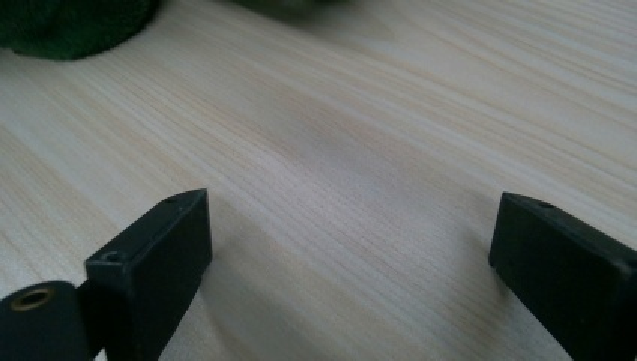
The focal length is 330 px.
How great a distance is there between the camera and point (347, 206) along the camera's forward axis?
0.108 metres

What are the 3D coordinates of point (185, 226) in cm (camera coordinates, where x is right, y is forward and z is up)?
(-2.9, 7.2, -1.0)

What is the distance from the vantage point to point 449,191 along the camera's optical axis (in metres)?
0.111

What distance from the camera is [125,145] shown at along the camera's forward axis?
12.0 cm

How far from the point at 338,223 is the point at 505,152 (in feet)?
0.221

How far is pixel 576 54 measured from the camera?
143 mm

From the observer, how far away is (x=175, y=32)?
150 mm

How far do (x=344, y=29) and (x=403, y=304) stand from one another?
0.121m

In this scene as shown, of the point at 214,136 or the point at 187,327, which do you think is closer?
the point at 187,327

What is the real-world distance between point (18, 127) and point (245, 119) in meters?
0.087

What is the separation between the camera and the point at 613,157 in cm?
11.8

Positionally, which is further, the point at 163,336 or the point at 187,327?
the point at 187,327

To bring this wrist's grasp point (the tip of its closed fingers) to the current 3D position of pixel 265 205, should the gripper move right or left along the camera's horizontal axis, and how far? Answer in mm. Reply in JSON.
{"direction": "left", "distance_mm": 26}

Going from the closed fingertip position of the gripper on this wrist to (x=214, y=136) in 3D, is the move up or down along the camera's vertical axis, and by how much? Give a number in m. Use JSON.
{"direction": "up", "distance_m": 0.023}

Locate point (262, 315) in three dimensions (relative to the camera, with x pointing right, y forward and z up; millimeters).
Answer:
(-16, 92, -38)

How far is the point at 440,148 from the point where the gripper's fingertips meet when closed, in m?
0.041

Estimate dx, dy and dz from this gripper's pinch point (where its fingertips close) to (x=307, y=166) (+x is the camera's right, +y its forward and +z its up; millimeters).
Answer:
(-13, 4, 12)

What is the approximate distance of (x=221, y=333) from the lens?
90mm

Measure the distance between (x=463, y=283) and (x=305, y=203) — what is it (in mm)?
54

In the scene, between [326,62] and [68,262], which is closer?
[68,262]

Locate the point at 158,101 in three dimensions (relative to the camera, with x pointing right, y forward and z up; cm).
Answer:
(-6.4, 13.0, 3.2)

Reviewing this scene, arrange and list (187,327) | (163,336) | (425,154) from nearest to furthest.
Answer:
(163,336) < (187,327) < (425,154)

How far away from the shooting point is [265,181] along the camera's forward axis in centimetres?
11.3

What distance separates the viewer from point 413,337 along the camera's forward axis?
0.090 metres

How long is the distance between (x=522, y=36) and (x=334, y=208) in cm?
12.3

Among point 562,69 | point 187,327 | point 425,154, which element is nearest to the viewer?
point 187,327
